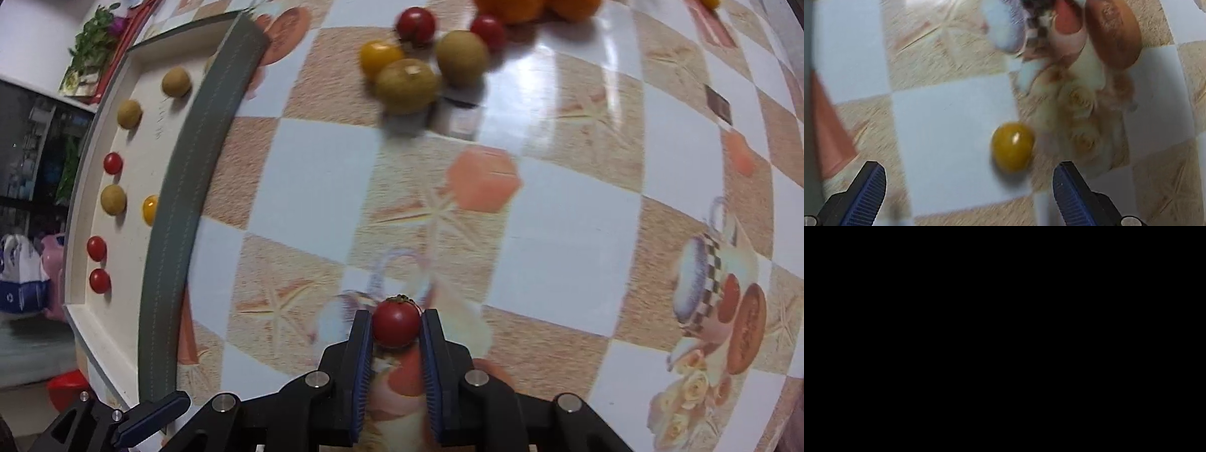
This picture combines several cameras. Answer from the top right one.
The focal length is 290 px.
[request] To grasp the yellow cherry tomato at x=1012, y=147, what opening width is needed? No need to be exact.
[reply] 21 millimeters.
